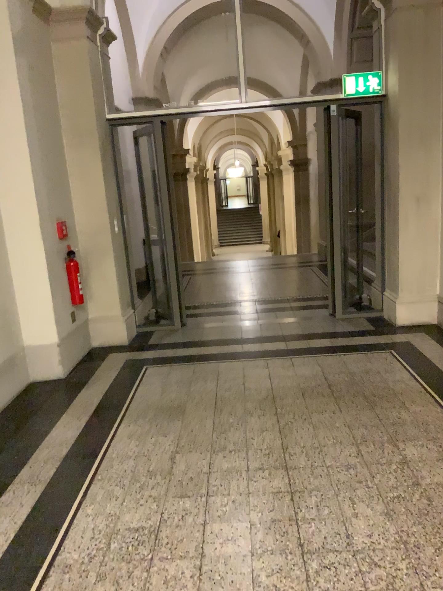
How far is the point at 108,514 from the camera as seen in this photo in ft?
7.40

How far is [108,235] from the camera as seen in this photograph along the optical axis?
4672 mm

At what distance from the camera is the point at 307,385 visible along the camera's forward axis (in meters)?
3.52

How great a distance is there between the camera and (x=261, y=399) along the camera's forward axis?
3.35 meters

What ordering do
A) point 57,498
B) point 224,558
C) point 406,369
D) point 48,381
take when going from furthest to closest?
point 48,381
point 406,369
point 57,498
point 224,558

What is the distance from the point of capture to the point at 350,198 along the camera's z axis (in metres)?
4.92

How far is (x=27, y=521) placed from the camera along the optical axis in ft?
7.39

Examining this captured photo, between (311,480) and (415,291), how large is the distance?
9.05ft

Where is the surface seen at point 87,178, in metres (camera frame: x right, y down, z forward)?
(-1.22, -1.02, 4.53)

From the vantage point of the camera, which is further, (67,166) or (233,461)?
(67,166)

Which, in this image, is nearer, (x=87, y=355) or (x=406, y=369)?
(x=406, y=369)

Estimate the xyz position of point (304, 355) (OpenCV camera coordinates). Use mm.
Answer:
(703, 556, 4125)

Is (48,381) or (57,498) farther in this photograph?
(48,381)

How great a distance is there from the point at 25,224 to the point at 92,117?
50.8 inches

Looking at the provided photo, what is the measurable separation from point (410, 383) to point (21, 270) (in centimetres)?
300

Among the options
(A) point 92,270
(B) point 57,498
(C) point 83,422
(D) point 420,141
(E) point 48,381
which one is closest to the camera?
(B) point 57,498

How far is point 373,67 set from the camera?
459cm

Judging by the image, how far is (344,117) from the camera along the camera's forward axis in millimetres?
4719

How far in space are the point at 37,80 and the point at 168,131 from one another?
1.38 m

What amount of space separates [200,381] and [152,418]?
0.65m

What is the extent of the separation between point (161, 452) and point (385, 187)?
10.8 feet

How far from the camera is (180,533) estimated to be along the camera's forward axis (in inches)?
82.7

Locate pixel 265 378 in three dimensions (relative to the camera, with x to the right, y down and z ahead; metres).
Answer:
(0.34, 0.67, 3.70)
